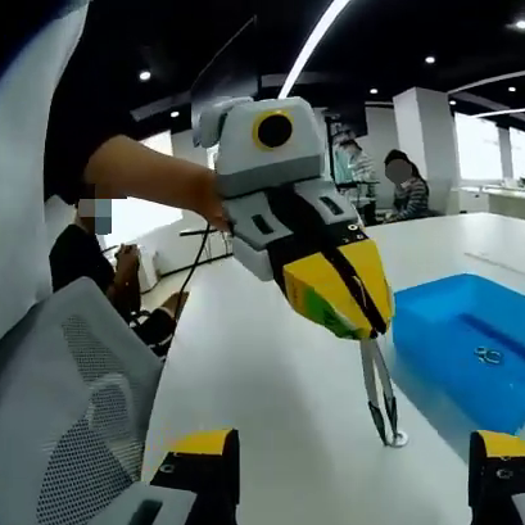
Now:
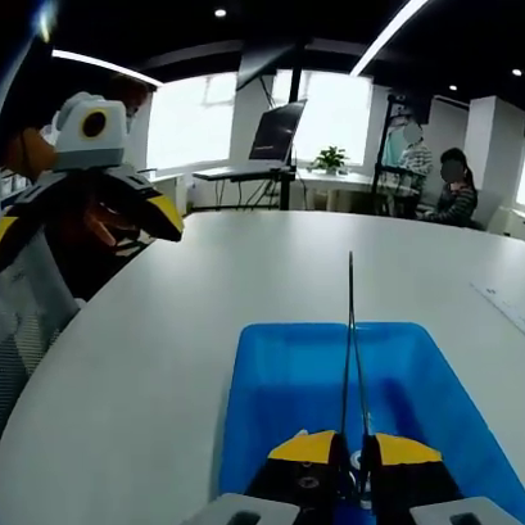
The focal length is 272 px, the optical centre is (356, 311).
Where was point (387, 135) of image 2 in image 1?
[333, 155]
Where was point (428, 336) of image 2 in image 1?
[482, 278]
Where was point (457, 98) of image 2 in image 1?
[381, 99]
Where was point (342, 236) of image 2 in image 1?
hidden
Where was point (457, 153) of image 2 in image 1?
[397, 153]
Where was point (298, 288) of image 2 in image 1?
hidden
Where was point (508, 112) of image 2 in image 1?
[431, 98]
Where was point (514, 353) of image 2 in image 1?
[519, 285]
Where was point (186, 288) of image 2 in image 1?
[266, 314]
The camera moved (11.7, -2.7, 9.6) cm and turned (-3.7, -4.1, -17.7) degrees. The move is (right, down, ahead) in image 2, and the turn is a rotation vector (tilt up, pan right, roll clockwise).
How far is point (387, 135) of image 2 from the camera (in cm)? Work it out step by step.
In image 1: (333, 155)
Lens distortion: too large to triangulate
Depth by eye: about 163.4 cm
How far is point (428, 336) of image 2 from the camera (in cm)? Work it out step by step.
In image 1: (482, 278)
Lens distortion: too large to triangulate
Depth by eye: about 17.4 cm
